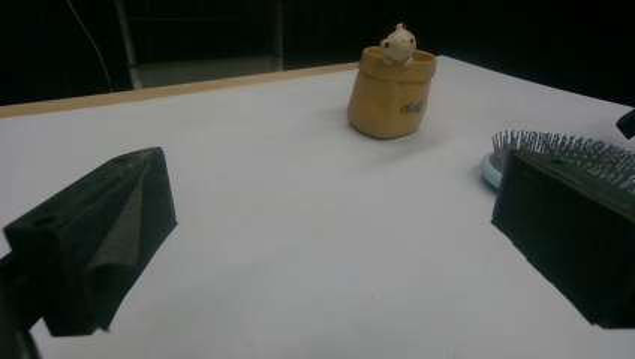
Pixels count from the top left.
Find the depth of the spot at (33, 86).
[A] 66.8 centimeters [B] 35.3 centimeters [C] 126.2 centimeters [D] 238.4 centimeters
C

Work out how far the spot at (318, 20) is from the camera's viewpoint.
[A] 202.1 centimeters [B] 124.8 centimeters
A

Quick one: depth of the spot at (283, 225)?
[A] 21.4 centimeters [B] 10.7 centimeters
A

How far apart, point to point, are the spot at (222, 267) and the spot at (318, 20)?
[A] 120.1 centimeters [B] 68.1 centimeters [C] 211.8 centimeters
C

farther from camera: the spot at (587, 223) than the spot at (117, 63)?
[A] Yes [B] No
B

the depth at the spot at (222, 267)?
[A] 18.1 centimeters [B] 28.7 centimeters [C] 7.2 centimeters [D] 11.4 centimeters
A

Is the spot at (346, 126) more distant from the camera than 20 centimeters?
[A] No [B] Yes
B

how far between the spot at (346, 126) and the spot at (117, 63)
[A] 150.3 centimeters [B] 300.9 centimeters
A

